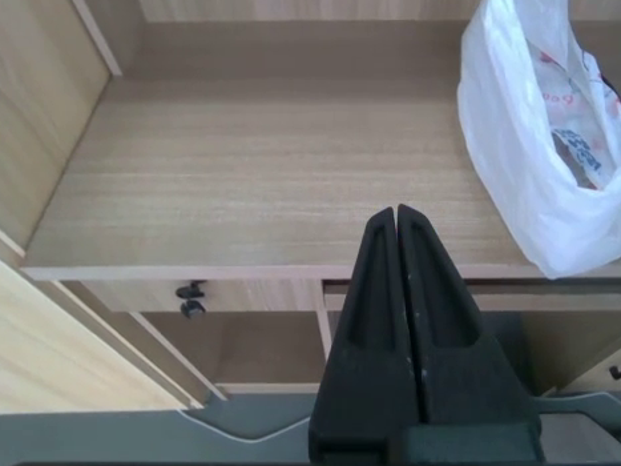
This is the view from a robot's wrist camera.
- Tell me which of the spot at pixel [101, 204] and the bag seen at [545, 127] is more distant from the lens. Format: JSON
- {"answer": "spot at pixel [101, 204]"}
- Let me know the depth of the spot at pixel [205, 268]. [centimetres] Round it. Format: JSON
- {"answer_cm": 47}
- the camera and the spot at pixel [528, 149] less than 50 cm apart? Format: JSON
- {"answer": true}
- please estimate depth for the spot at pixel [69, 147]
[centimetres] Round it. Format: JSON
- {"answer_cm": 58}
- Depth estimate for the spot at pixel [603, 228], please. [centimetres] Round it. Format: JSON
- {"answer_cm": 36}
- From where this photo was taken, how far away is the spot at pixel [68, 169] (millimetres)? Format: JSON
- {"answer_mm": 561}
